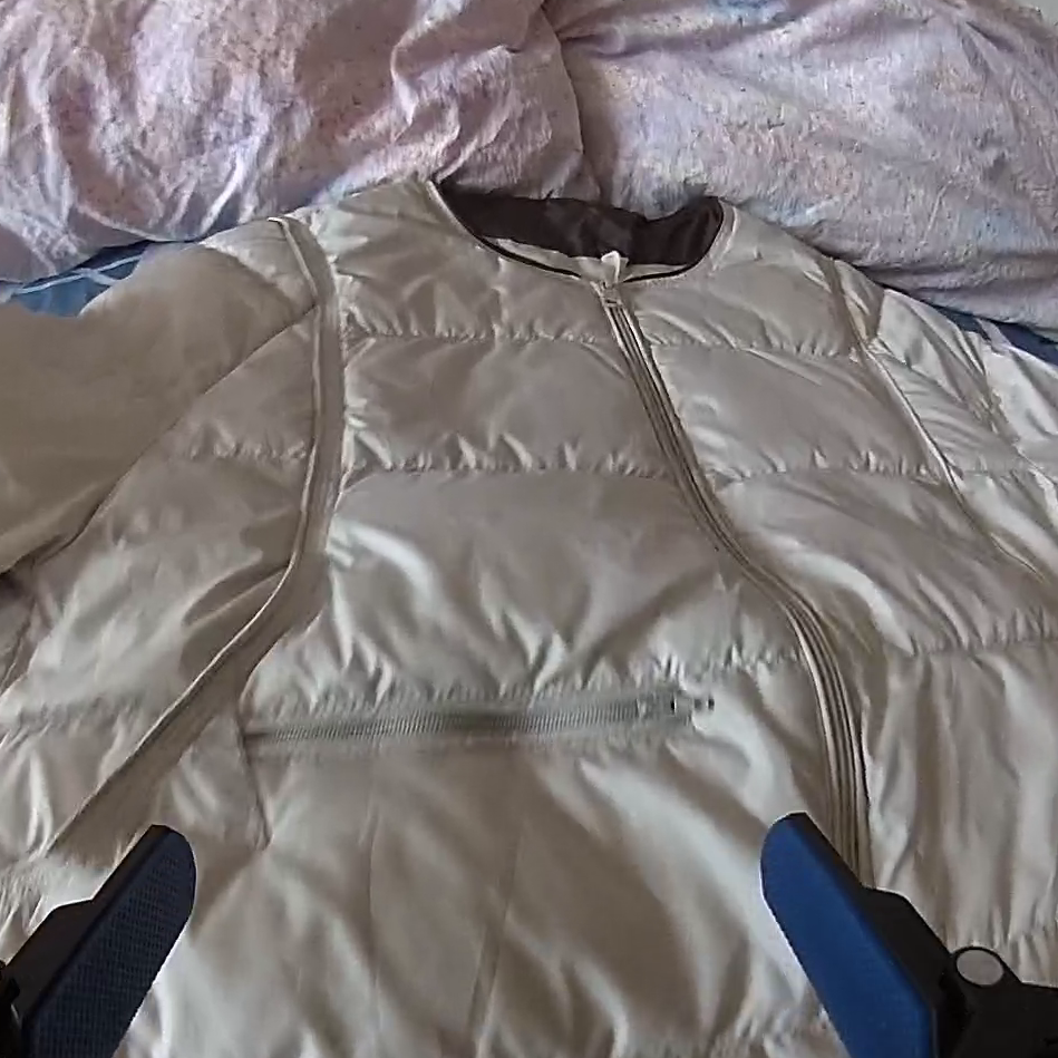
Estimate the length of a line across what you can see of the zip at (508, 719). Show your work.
Real span ≈ 12.6 cm
Edge pixels: (244, 739), (710, 705)
Span in the image = √((710 − 244)² + (739 − 705)²) = 467 px
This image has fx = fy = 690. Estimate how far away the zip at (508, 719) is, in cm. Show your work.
Distance = focal length × real span ÷ span in the image = 690 × 12.6 ÷ 467 = 18.6 cm
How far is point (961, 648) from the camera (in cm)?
19.3
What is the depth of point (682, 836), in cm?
16.3
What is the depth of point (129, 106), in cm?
28.3
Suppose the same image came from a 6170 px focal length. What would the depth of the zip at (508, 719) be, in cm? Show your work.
Distance = focal length × real span ÷ span in the image = 6170 × 12.6 ÷ 467 = 166.5 cm
